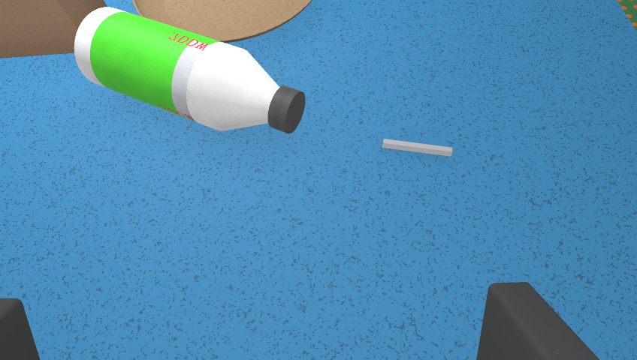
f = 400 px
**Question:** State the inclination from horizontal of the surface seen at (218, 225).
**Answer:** 0°.

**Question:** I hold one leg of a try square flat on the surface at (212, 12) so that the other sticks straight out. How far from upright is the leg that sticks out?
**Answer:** 0°.

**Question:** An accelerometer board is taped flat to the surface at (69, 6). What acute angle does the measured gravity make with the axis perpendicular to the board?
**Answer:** 90°.

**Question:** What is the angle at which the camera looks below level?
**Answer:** 62°.

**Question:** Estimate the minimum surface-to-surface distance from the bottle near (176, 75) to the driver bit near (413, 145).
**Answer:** 60 millimeters.

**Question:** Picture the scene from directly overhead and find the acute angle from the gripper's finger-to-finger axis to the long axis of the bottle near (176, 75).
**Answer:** 27°.

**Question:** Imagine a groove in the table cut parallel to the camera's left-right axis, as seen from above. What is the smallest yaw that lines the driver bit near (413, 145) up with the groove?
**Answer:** 11°.

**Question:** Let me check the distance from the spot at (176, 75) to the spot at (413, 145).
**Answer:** 167 millimeters.

